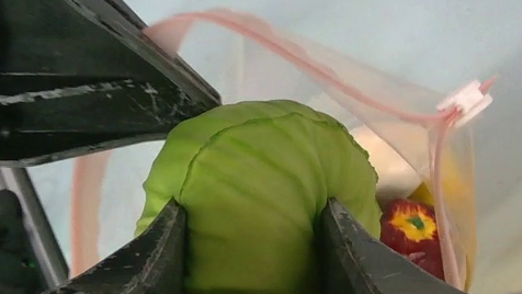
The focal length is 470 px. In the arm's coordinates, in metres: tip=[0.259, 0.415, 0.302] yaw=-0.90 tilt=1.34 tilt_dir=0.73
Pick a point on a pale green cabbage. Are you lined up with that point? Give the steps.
Pale green cabbage: pixel (263, 161)
Where the gripper would land if lowered vertically: (258, 206)
Offset right in the image: about 0.007 m
Offset up in the image: about 0.004 m
Image right, in the arm's axes = (cos(yaw), sin(yaw)) = (cos(-0.90), sin(-0.90)) = (0.622, -0.783)
Image up, in the arm's axes = (-sin(yaw), cos(yaw)) = (0.783, 0.622)
Move = offset right * image right + offset up * image up = 0.007 * (0.622, -0.783) + 0.004 * (0.783, 0.622) = (0.007, -0.003) m
Goal = tip + move = (0.259, 0.415) + (0.007, -0.003) = (0.266, 0.412) m
Distance to move = sqrt(0.007^2 + (-0.003)^2) = 0.008 m
Lined up (within 0.02 m)? 0.008 < 0.02, so yes
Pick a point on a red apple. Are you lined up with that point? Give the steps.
Red apple: pixel (411, 227)
Where the gripper would land if lowered vertically: (258, 206)
Offset right in the image: about 0.053 m
Offset up in the image: about 0.023 m (measured in the arm's xy plane; from this camera angle, the point appears below the landing spot)
Image right, in the arm's axes = (cos(yaw), sin(yaw)) = (cos(-0.90), sin(-0.90)) = (0.622, -0.783)
Image up, in the arm's axes = (-sin(yaw), cos(yaw)) = (0.783, 0.622)
Move = offset right * image right + offset up * image up = 0.053 * (0.622, -0.783) + 0.023 * (0.783, 0.622) = (0.051, -0.027) m
Goal = tip + move = (0.259, 0.415) + (0.051, -0.027) = (0.310, 0.388) m
Distance to move = sqrt(0.051^2 + (-0.027)^2) = 0.058 m
Lined up (within 0.02 m)? 0.058 >= 0.02, so no
